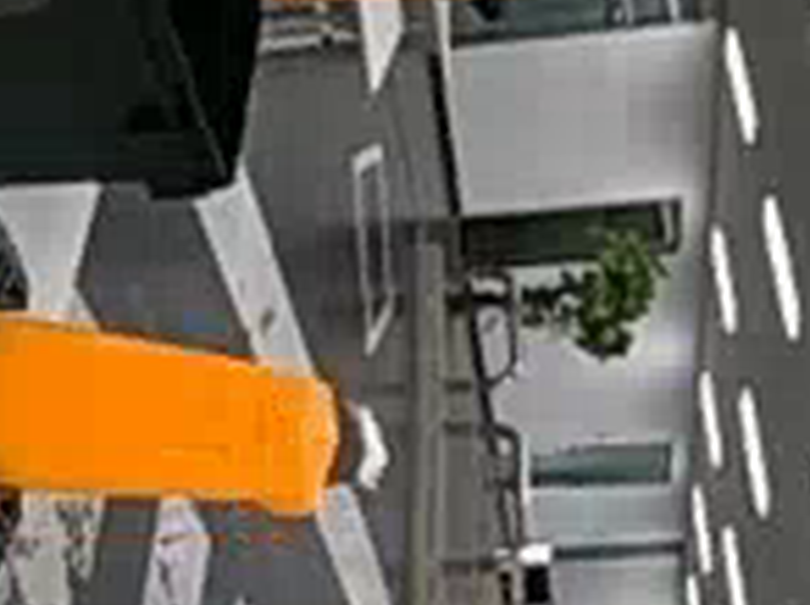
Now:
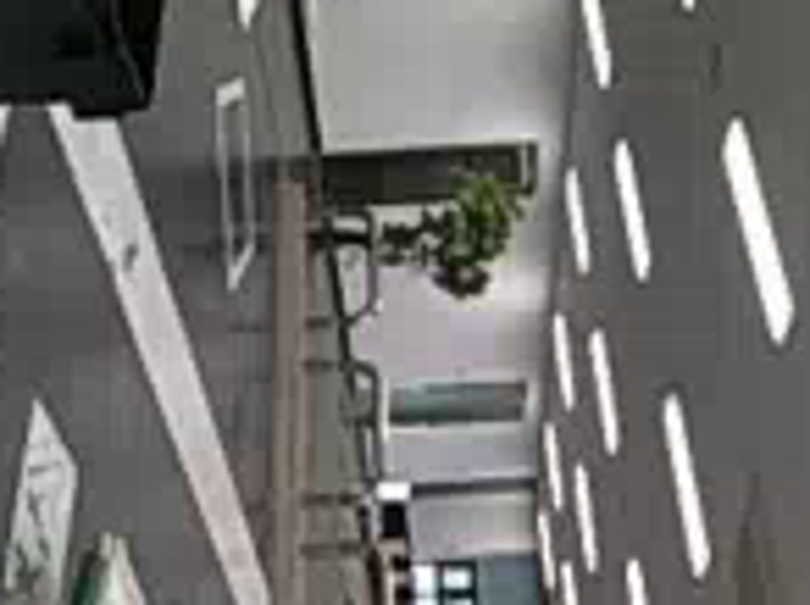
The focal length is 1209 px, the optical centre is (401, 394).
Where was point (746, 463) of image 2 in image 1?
out of view
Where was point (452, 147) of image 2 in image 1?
[591, 206]
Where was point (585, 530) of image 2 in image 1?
[735, 595]
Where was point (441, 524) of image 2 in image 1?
[583, 589]
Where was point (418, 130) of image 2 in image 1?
[557, 190]
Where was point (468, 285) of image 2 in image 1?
[611, 347]
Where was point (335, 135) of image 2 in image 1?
[474, 198]
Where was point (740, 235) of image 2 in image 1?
out of view
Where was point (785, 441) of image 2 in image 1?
out of view
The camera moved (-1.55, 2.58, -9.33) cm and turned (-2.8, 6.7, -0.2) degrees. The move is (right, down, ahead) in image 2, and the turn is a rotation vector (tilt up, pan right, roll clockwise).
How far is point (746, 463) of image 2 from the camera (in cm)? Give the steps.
Same point in image 1: out of view, so can't triangulate
Estimated depth ≈ 657.1 cm
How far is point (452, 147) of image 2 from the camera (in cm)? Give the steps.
Same point in image 1: (591, 206)
Lens distortion: small
Without the rotation = (591, 206) rotated by (2.8, -6.7, 0.2) degrees = (450, 148)
Disparity in x = 450 - 452 = -2 px, too small to triangulate
Estimated depth ≈ 1079.1 cm
